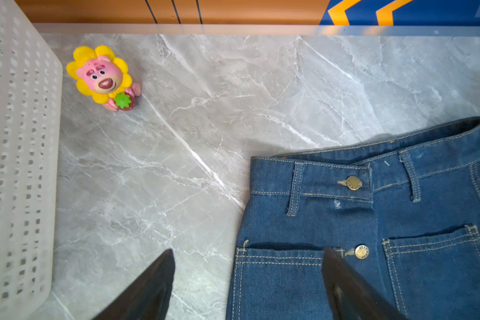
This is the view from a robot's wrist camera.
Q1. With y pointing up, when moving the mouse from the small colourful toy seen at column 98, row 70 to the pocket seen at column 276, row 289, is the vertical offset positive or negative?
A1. negative

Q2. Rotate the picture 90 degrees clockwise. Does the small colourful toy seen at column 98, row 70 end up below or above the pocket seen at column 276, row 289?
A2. above

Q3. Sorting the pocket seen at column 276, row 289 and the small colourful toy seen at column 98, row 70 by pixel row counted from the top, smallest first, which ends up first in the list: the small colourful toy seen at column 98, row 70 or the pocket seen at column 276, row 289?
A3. the small colourful toy

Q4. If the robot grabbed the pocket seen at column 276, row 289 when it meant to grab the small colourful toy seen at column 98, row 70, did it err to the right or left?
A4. right

